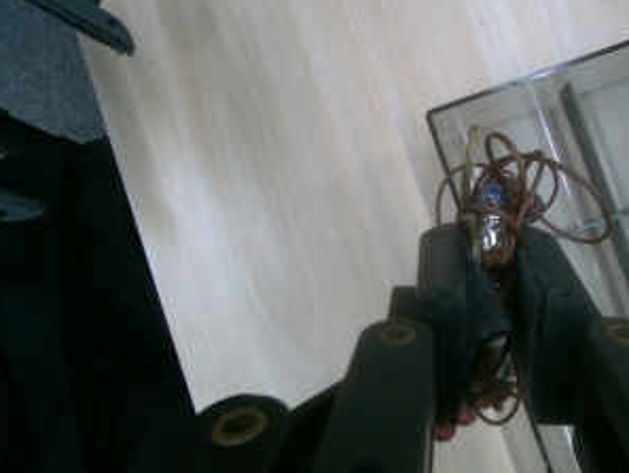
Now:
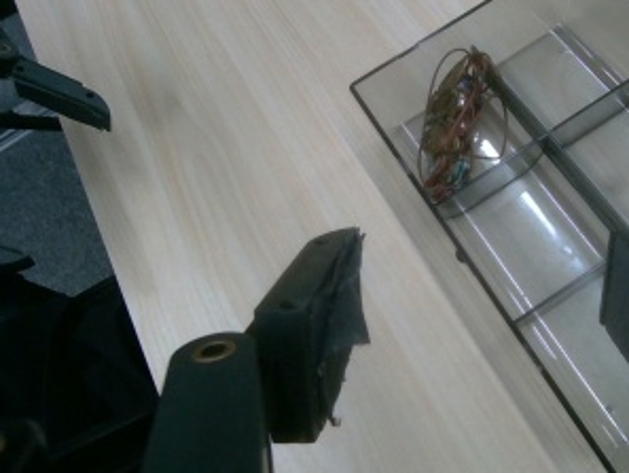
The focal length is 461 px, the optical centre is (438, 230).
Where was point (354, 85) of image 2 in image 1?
[431, 114]
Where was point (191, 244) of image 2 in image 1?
[217, 204]
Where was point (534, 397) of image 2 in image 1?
[521, 440]
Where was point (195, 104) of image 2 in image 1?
[233, 32]
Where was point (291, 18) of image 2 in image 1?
out of view
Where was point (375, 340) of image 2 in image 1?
hidden
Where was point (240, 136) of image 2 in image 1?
[281, 91]
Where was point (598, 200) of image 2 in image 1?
out of view
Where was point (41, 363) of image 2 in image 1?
[42, 235]
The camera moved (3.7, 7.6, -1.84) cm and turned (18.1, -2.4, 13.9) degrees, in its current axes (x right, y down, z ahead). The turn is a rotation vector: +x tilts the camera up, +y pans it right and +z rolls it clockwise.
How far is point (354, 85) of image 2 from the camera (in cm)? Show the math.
Match in image 1: (431, 114)
Lens distortion: small
Without the rotation = (431, 114) rotated by (-18.1, 2.4, -13.9) degrees = (441, 263)
Shift in y = 263 - 85 = 178 px
Pixels from centre = 263 - 230 = 33 px
Depth = (focal length · move down - pixels from centre · move ahead) / shift = (461 · 7.6 - 33 · (-1.84)) / 178 = (3503.6 - (-60.72)) / 178 = 3564.32 / 178 = 20.0 cm
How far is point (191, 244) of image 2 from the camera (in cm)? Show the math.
Match in image 1: (217, 204)
Lens distortion: small
Without the rotation = (217, 204) rotated by (-18.1, 2.4, -13.9) degrees = (248, 405)
Shift in y = 405 - 244 = 161 px
Pixels from centre = 405 - 230 = 175 px
Depth = (focal length · move down - pixels from centre · move ahead) / shift = (461 · 7.6 - 175 · (-1.84)) / 161 = (3503.6 - (-322)) / 161 = 3825.6 / 161 = 23.8 cm
